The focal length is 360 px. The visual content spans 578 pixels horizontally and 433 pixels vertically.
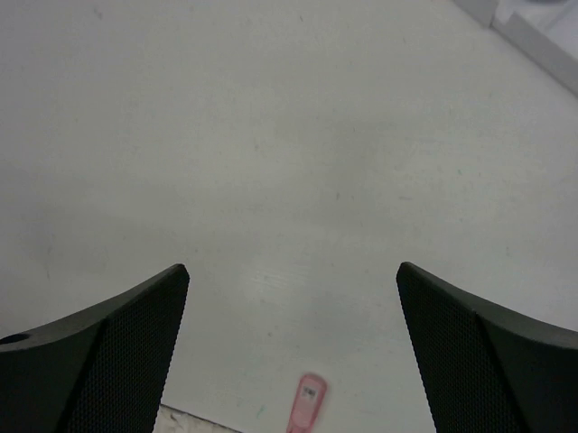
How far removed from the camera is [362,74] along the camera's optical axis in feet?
1.098

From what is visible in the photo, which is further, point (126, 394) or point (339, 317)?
point (339, 317)

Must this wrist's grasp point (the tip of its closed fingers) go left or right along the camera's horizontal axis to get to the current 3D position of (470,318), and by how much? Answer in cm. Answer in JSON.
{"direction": "right", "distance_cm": 4.6}

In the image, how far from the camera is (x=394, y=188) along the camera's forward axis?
12.93 inches

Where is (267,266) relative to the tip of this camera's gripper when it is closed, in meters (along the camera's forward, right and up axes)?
(0.218, -0.028, -0.028)

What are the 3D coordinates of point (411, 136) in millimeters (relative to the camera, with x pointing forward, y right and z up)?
(323, 105, 78)

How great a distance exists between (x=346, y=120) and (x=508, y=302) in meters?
0.218

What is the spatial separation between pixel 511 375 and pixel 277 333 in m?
0.310

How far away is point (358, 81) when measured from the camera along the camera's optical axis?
1.102 feet

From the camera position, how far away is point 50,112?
45.3 centimetres

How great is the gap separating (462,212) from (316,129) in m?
0.156

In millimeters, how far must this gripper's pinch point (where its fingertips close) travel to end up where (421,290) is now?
52

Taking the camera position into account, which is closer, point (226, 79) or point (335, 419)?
point (335, 419)

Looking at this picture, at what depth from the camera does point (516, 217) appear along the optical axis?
0.299 m

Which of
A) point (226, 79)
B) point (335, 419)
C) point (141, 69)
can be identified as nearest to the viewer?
point (335, 419)

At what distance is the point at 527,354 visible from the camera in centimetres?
6.8

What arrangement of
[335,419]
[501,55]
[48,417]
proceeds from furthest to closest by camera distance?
1. [335,419]
2. [501,55]
3. [48,417]

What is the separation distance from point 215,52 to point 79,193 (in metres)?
0.243

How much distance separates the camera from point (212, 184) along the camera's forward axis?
0.385 meters

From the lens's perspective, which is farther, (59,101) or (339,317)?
(59,101)

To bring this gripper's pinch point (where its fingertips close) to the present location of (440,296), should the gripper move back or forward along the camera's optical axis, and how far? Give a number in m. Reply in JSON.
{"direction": "back", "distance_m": 0.040}

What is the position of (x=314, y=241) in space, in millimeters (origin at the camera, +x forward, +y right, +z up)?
(352, 18, -19)

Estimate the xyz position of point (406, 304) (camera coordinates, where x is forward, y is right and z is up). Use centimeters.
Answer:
(14.2, 4.4, -3.3)

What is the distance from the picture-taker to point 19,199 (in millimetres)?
473

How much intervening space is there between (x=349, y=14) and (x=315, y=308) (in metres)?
0.286

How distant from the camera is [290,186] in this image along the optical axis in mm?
358

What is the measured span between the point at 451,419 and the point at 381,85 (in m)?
0.295
